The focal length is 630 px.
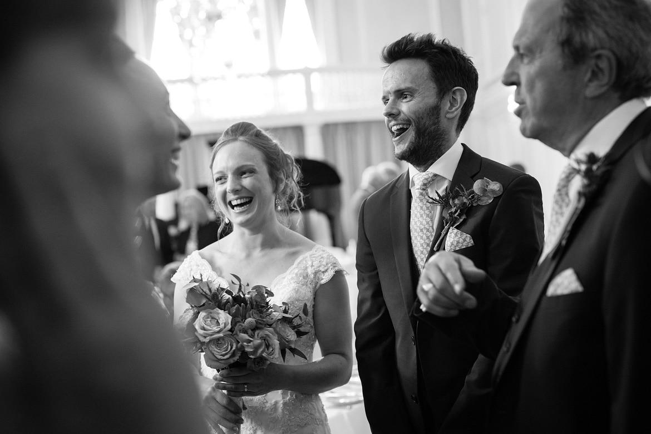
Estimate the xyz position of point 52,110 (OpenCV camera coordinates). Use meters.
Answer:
(-0.32, -0.12, 0.73)

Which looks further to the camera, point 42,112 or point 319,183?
point 319,183

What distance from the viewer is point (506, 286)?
2336 mm

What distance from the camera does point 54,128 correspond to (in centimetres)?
72

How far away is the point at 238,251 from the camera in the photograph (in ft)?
10.1

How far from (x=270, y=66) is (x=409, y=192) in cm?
1661

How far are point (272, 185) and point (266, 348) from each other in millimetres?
1017

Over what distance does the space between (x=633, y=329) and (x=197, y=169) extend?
56.6 ft

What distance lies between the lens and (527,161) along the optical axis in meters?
14.7

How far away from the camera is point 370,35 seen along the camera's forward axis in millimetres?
18766

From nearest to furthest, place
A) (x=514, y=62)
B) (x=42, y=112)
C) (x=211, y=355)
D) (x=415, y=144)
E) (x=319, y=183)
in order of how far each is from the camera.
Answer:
(x=42, y=112)
(x=514, y=62)
(x=211, y=355)
(x=415, y=144)
(x=319, y=183)

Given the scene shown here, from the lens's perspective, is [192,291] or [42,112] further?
[192,291]

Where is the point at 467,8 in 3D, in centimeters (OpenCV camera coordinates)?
(390, -576, 1730)

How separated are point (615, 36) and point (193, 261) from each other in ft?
7.07

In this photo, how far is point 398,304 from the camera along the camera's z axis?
2.58m

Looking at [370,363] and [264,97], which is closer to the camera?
[370,363]

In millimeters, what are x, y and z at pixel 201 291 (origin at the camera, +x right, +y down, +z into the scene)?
(-485, 292, 2445)

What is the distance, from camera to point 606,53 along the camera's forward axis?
4.99ft

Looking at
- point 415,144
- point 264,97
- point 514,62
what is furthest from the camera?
point 264,97

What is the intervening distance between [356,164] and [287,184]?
1523cm

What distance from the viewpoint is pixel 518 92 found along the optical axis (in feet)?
5.74

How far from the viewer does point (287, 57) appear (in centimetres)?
1875

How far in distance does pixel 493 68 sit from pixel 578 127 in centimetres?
1545
